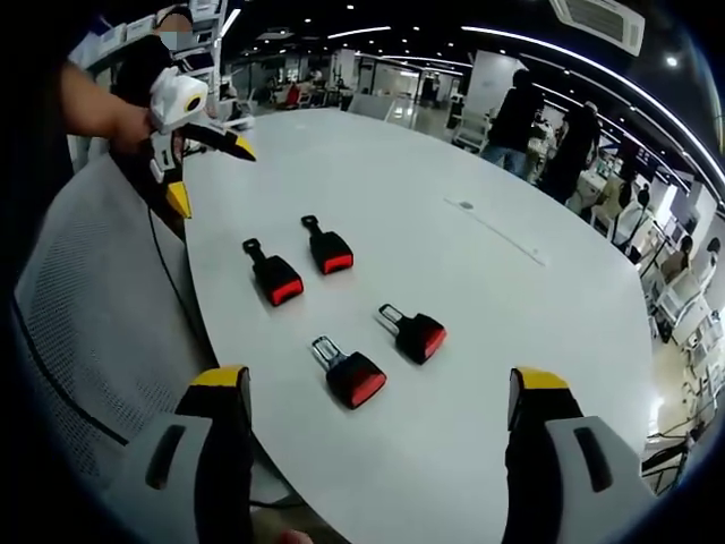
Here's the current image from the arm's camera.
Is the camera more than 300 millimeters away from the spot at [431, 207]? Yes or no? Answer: yes
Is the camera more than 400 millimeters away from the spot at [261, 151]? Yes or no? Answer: yes
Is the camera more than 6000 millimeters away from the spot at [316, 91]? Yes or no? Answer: no
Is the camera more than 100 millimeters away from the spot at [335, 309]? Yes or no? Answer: yes
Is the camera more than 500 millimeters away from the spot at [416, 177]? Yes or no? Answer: yes
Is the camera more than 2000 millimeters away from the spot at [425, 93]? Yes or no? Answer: yes
